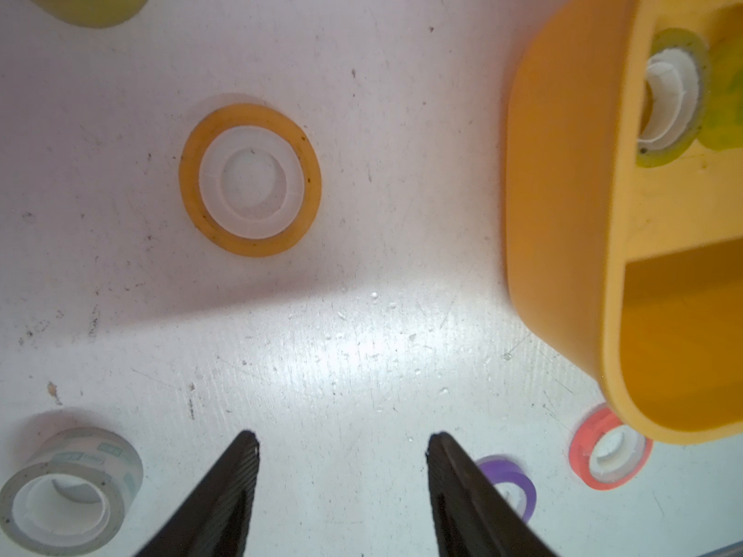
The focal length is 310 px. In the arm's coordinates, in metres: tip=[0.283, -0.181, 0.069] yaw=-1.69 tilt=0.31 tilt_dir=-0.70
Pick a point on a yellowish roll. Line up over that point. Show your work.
Yellowish roll: pixel (679, 72)
Spot straight below the gripper: (319, 359)
Offset right in the picture: about 0.157 m
Offset up in the picture: about 0.120 m
Picture right, in the arm's axes = (cos(yaw), sin(yaw)) = (cos(-1.69), sin(-1.69)) = (-0.119, -0.993)
Picture up, in the arm's axes = (-sin(yaw), cos(yaw)) = (0.993, -0.119)
Move = offset right * picture right + offset up * picture up = 0.157 * (-0.119, -0.993) + 0.120 * (0.993, -0.119) = (0.100, -0.170) m
Target = tip + move = (0.283, -0.181) + (0.100, -0.170) = (0.383, -0.351) m
Length of the move = sqrt(0.100^2 + (-0.170)^2) = 0.197 m
Lined up before the move (within 0.02 m)? 0.197 >= 0.02, so no
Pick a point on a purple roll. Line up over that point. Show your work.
Purple roll: pixel (502, 470)
Spot straight below the gripper: (319, 359)
Offset right in the picture: about 0.105 m
Offset up in the picture: about -0.074 m
Picture right, in the arm's axes = (cos(yaw), sin(yaw)) = (cos(-1.69), sin(-1.69)) = (-0.119, -0.993)
Picture up, in the arm's axes = (-sin(yaw), cos(yaw)) = (0.993, -0.119)
Move = offset right * picture right + offset up * picture up = 0.105 * (-0.119, -0.993) + (-0.074) * (0.993, -0.119) = (-0.086, -0.095) m
Target = tip + move = (0.283, -0.181) + (-0.086, -0.095) = (0.197, -0.276) m
Length of the move = sqrt((-0.086)^2 + (-0.095)^2) = 0.128 m
Lined up before the move (within 0.02 m)? 0.128 >= 0.02, so no
